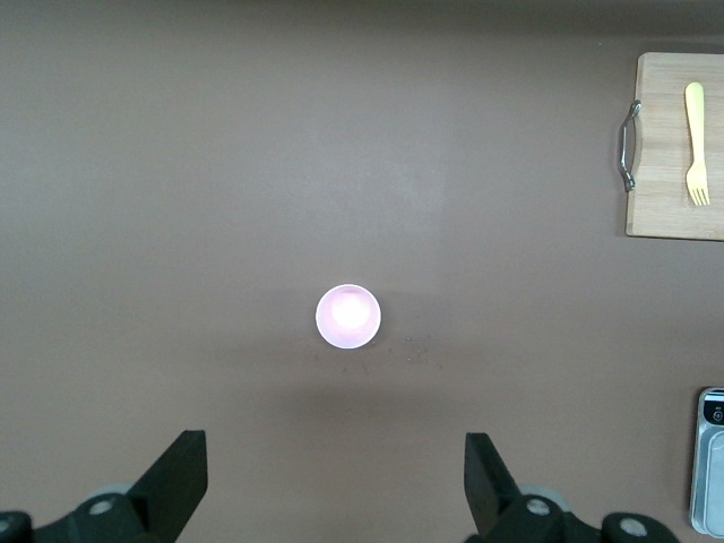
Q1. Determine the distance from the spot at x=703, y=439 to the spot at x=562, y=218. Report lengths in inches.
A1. 13.9

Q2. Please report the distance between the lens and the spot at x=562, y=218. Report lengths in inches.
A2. 23.3

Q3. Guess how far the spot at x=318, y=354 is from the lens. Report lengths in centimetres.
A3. 60.4

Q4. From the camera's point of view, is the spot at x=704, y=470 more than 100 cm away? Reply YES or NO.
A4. NO.

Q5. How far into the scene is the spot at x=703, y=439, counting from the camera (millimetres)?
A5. 586

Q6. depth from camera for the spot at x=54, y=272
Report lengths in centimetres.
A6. 59.9

